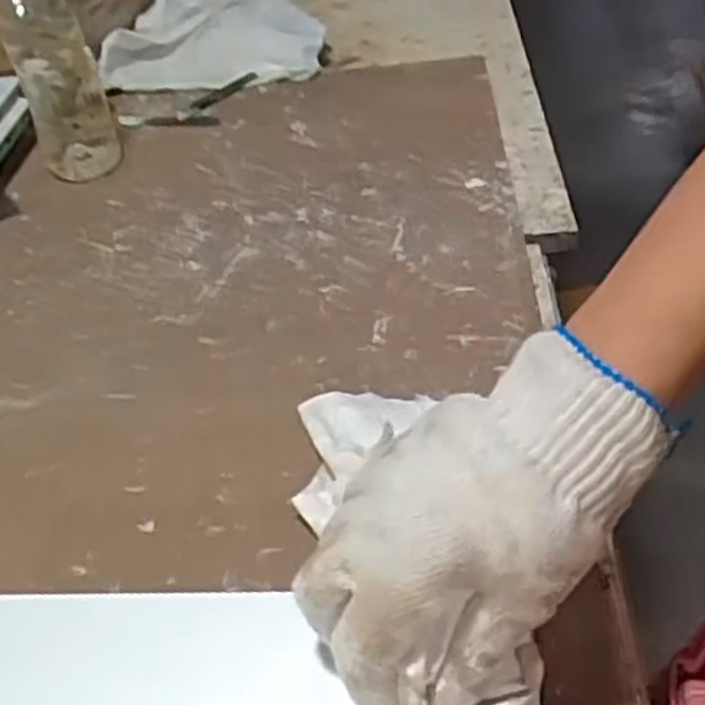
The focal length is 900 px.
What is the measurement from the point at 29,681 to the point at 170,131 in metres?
0.562

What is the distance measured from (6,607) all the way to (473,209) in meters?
0.430

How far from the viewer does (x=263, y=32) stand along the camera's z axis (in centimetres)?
91.4

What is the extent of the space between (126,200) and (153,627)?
43.5cm

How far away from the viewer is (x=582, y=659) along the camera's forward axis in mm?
415

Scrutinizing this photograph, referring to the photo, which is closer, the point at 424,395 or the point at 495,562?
the point at 495,562

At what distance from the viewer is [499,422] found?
340mm

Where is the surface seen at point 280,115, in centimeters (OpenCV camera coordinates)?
(-6.6, -21.9, 83.0)

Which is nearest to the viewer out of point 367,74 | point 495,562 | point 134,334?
point 495,562

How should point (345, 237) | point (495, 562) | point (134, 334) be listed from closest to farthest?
point (495, 562), point (134, 334), point (345, 237)

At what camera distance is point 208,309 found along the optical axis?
62.3cm

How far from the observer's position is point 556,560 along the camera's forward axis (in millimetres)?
315

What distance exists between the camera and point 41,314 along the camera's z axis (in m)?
0.633

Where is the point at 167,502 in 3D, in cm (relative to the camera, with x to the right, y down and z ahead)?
(-10.2, 8.3, 49.5)

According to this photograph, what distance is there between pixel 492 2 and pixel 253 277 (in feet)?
1.736

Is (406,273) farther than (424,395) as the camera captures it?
Yes

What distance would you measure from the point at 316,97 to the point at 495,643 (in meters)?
0.625

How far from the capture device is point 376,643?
1.034ft

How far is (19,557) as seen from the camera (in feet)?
1.560

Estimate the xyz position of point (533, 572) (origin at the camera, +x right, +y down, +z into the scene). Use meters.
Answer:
(0.063, 0.076, 0.315)

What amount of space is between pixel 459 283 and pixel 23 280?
324mm

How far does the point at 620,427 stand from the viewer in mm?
321

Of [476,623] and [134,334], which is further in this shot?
[134,334]
